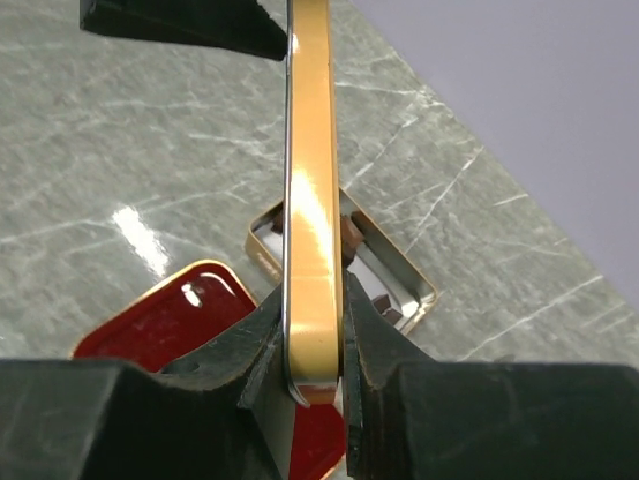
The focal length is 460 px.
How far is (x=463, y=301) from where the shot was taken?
54.4 cm

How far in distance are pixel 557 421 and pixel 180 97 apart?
583mm

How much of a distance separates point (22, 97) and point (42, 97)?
0.019 metres

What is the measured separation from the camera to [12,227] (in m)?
0.454

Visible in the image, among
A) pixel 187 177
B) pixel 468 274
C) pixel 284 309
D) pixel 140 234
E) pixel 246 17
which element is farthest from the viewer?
pixel 468 274

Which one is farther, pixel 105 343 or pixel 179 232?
pixel 179 232

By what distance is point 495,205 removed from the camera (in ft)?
1.996

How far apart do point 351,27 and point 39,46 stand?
1.337 feet

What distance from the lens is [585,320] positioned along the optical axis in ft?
1.896

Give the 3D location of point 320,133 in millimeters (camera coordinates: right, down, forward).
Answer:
(0, -29, 123)

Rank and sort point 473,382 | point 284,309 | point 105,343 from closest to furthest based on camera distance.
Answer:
point 473,382, point 284,309, point 105,343

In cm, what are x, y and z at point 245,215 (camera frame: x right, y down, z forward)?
(-8.4, -2.8, 51.7)

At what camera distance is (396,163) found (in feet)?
1.946

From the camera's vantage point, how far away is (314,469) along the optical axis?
43.7cm

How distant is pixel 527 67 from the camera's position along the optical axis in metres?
0.534

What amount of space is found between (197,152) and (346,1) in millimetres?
354

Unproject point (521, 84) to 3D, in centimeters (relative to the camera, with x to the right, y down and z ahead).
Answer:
(25.5, -19.5, 55.3)

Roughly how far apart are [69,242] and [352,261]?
11.43 inches

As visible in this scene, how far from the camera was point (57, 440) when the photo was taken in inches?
1.26

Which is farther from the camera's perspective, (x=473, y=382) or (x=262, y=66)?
(x=262, y=66)

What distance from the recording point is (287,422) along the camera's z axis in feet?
0.352

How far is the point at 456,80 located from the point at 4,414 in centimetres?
67.1
